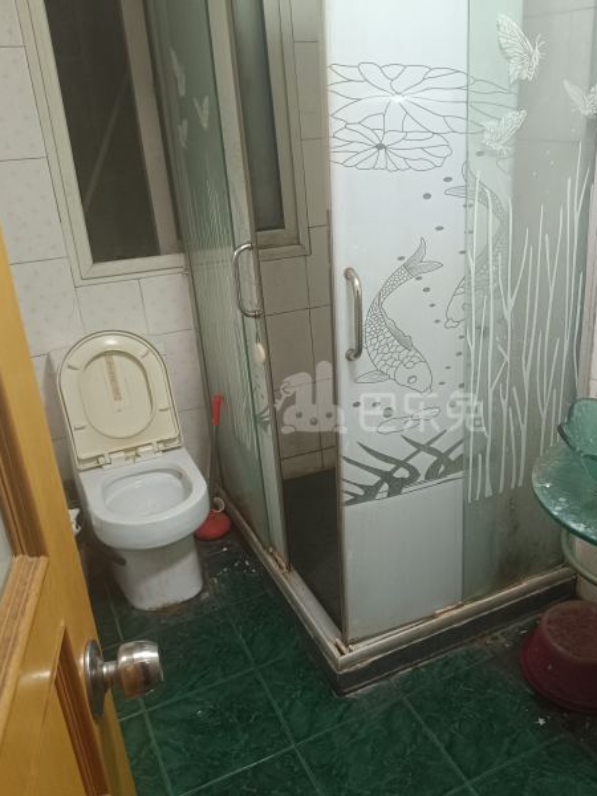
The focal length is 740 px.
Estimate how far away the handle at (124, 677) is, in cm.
68.7
